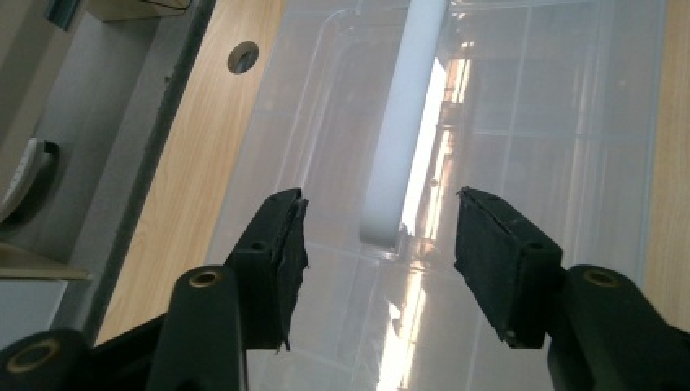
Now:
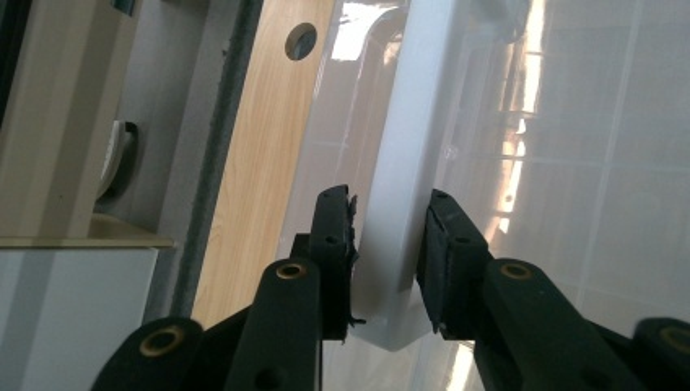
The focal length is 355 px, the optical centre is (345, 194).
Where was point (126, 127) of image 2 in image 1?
[44, 147]
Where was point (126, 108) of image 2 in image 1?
[47, 126]
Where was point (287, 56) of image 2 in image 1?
[229, 69]
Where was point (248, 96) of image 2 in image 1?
[186, 105]
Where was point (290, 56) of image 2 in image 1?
[232, 70]
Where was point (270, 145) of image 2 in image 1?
[205, 152]
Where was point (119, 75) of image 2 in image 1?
[44, 89]
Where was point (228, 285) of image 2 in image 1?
[147, 295]
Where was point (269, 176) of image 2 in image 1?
[201, 181]
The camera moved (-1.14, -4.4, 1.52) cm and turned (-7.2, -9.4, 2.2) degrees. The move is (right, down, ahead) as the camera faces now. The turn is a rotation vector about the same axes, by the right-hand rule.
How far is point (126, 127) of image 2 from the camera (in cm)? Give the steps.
Match in image 1: (44, 147)
Lens distortion: small
With the camera's turn undone = (44, 147) rotated by (7.2, 9.4, -2.2) degrees = (125, 118)
Shift in y = 118 − 127 = -9 px, too small to triangulate
Depth by eye ≈ 170.8 cm
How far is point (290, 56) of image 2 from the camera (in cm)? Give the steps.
Match in image 1: (232, 70)
Lens distortion: small
With the camera's turn undone = (232, 70) rotated by (7.2, 9.4, -2.2) degrees = (284, 27)
Shift in y = 27 − 56 = -29 px
Pixels from centre = 27 − 194 = -167 px
Depth = (focal length × move down − pixels from centre × move ahead) / shift = (355 × (-4.4) − (-167) × 1.52) / (-29) = (-1562 − (-253.84)) / (-29) = -1308.16 / (-29) = 45.1 cm
